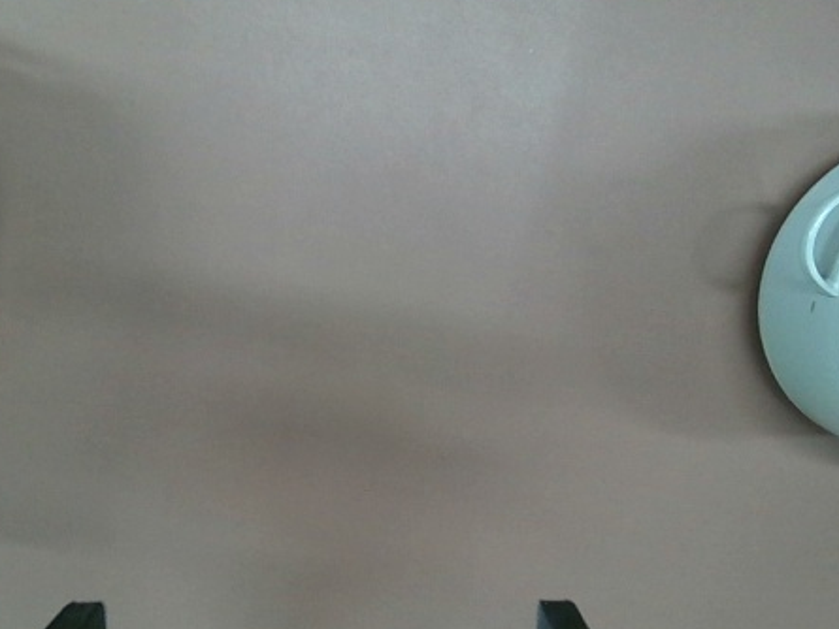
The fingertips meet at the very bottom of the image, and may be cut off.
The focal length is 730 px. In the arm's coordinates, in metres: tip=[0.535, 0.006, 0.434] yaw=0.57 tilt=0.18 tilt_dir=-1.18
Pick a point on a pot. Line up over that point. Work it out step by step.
Pot: pixel (834, 336)
Going straight down, the gripper lands at: (374, 273)
Gap right in the picture ≈ 0.304 m
Gap up in the picture ≈ -0.025 m
Picture right, in the arm's axes = (cos(yaw), sin(yaw)) = (cos(0.57), sin(0.57)) = (0.842, 0.540)
Picture up, in the arm's axes = (-sin(yaw), cos(yaw)) = (-0.540, 0.842)
Move = gap right * picture right + gap up * picture up = 0.304 * (0.842, 0.540) + (-0.025) * (-0.540, 0.842) = (0.269, 0.143) m
New position = tip + move = (0.535, 0.006) + (0.269, 0.143) = (0.804, 0.149) m
Length of the move = sqrt(0.269^2 + 0.143^2) = 0.305 m
Lined up already (within 0.02 m)? 0.305 >= 0.02, so no
